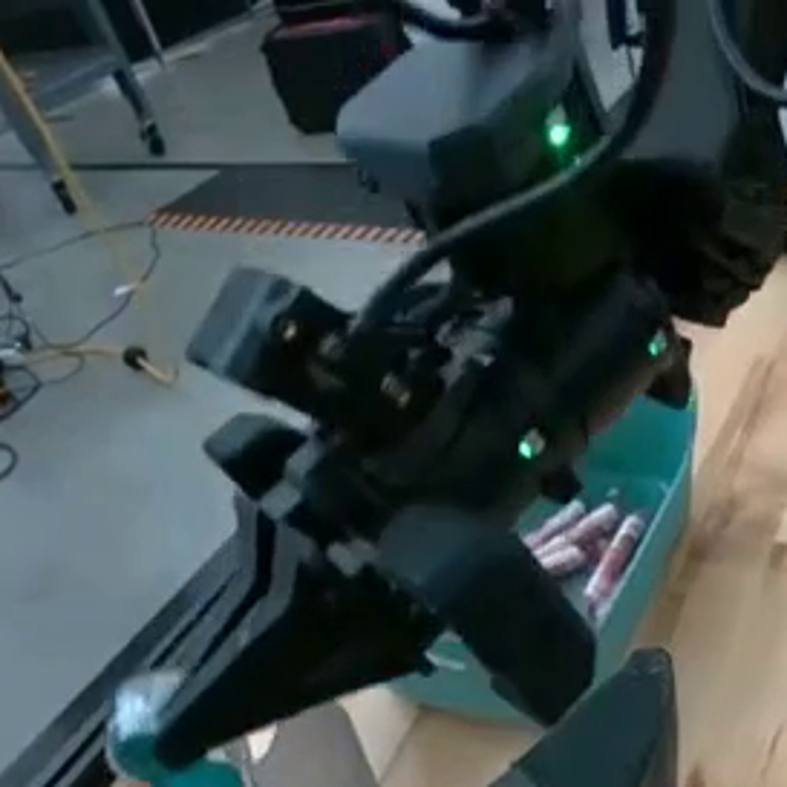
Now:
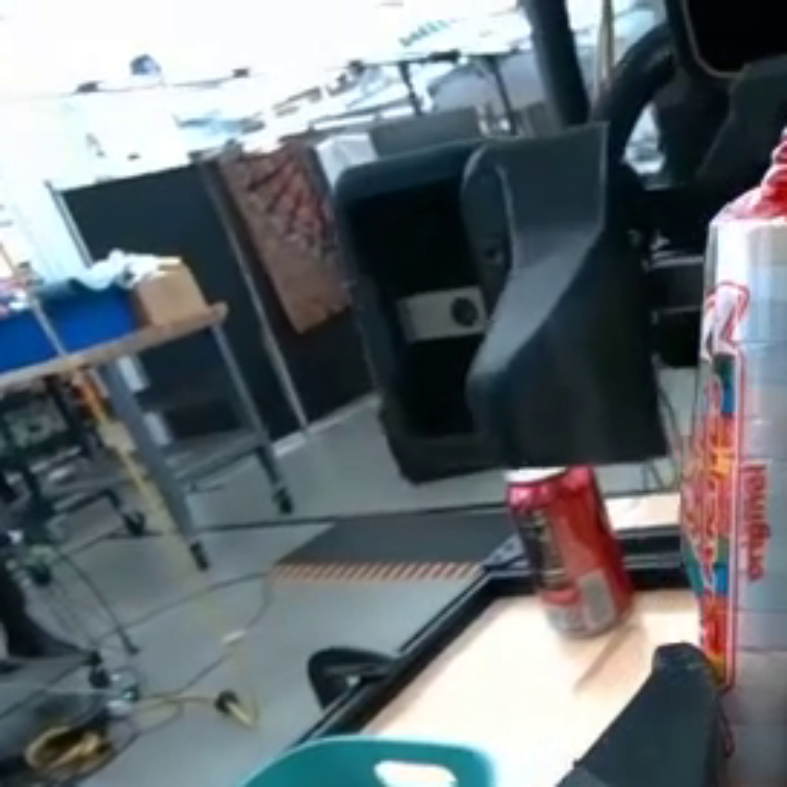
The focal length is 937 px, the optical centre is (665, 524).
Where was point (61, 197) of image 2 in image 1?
out of view
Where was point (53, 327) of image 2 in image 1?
out of view
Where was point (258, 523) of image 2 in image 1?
[121, 164]
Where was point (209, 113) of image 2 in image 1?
out of view
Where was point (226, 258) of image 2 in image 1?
out of view
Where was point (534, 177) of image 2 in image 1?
moved
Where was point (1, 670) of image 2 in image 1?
out of view
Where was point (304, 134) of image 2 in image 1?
out of view
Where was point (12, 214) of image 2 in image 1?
out of view
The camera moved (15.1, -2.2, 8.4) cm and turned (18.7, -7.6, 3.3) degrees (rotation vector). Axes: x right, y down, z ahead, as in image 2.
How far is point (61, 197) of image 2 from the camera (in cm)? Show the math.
Same point in image 1: out of view, so can't triangulate
Depth by eye ≈ 439.1 cm
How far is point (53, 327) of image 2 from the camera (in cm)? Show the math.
Same point in image 1: out of view, so can't triangulate
Depth by eye ≈ 357.7 cm
